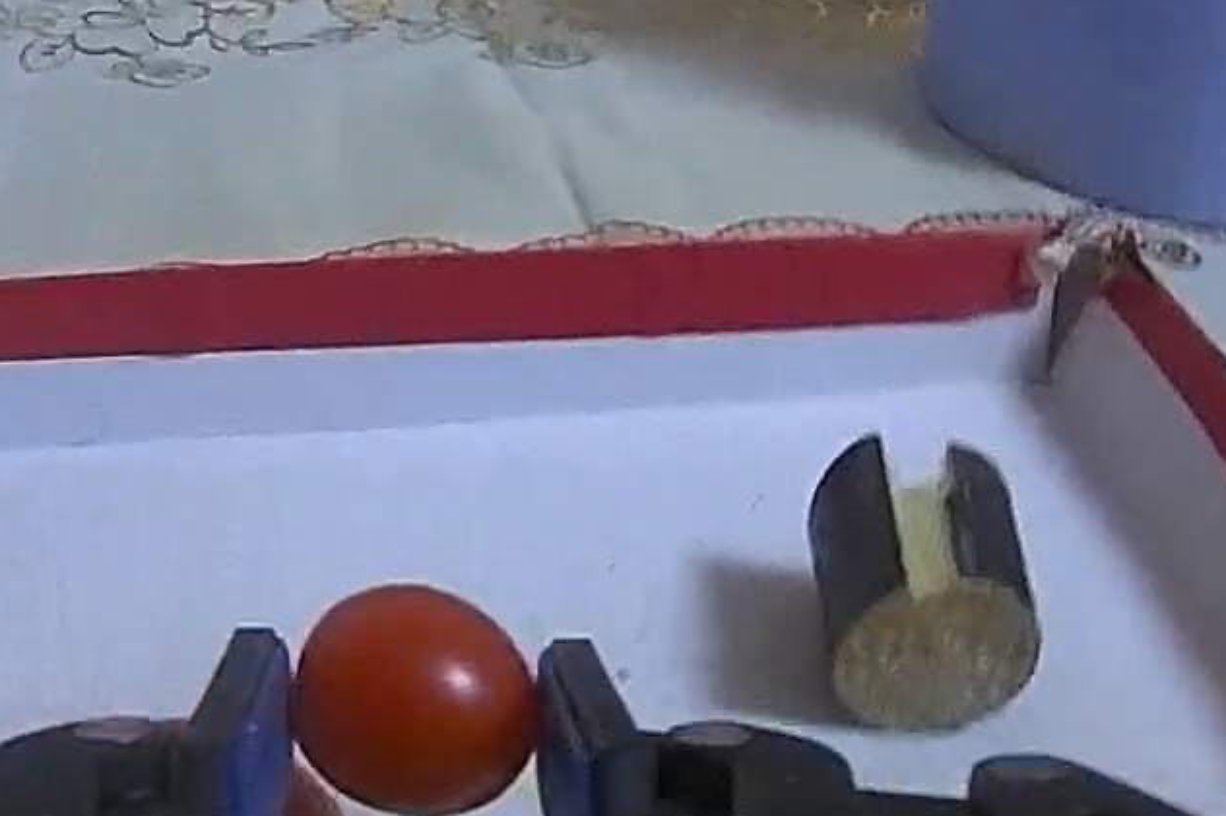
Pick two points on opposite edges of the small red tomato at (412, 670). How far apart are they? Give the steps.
Actual span ≈ 2.3 cm
Edge pixels: (412, 586), (412, 815)
Span in the image = 815 - 586 = 229 px
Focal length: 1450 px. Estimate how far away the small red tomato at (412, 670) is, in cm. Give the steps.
Distance = focal length * actual span / span in the image = 1450 * 2.3 / 229 = 14.6 cm
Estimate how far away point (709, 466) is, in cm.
26.1
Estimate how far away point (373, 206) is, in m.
0.358
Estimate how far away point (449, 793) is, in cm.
13.9
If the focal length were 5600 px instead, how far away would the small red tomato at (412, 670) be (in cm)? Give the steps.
Distance = focal length * actual span / span in the image = 5600 * 2.3 / 229 = 56.2 cm
